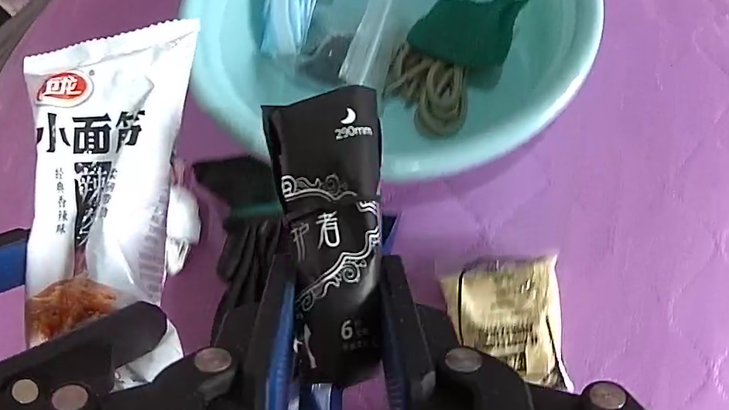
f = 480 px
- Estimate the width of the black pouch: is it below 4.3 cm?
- yes
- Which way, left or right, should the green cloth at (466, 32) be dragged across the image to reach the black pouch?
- left
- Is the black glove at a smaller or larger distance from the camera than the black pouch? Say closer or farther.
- farther
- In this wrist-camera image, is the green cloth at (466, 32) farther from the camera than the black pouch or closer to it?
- farther
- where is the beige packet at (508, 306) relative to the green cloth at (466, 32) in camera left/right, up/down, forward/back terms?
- 1.1 cm right; 17.3 cm down; 6.0 cm back
